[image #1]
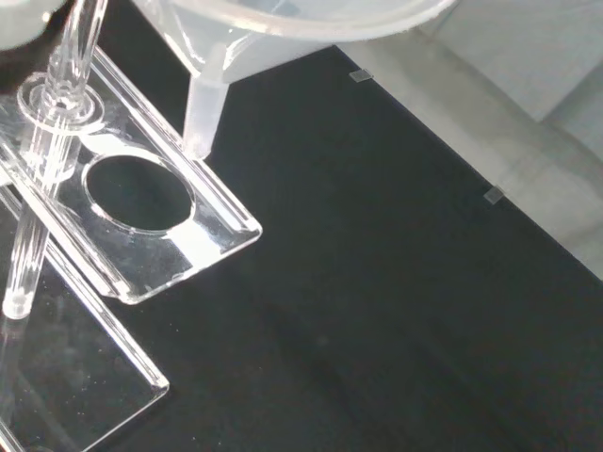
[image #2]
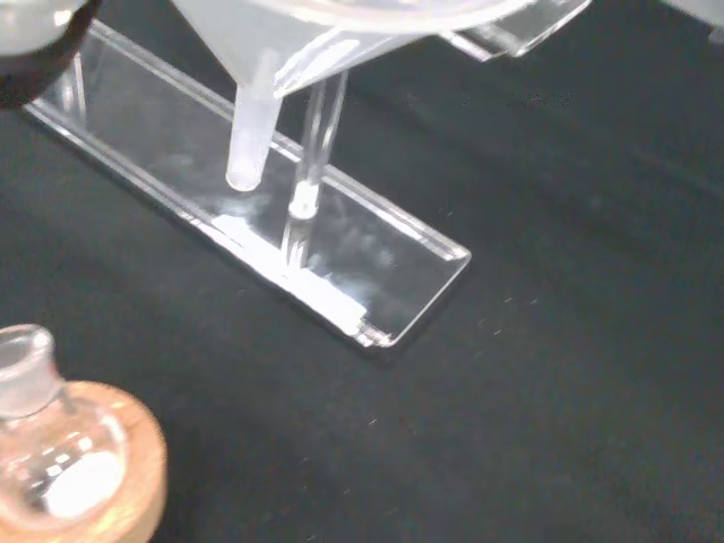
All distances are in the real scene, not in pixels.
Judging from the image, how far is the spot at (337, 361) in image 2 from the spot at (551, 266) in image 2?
approx. 167 millimeters

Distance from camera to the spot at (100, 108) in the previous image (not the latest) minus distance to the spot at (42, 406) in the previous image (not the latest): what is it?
approx. -80 millimeters

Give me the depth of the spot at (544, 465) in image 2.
approx. 347 millimeters

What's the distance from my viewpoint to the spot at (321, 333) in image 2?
approx. 373 millimeters

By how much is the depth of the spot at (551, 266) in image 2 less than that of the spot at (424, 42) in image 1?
391 millimeters

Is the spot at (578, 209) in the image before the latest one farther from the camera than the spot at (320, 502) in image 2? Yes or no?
yes

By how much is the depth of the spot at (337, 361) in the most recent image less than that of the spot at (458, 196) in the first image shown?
347 millimeters

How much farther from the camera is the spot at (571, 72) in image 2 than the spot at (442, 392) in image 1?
139 millimeters

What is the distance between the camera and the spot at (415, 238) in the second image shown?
approx. 432 millimeters

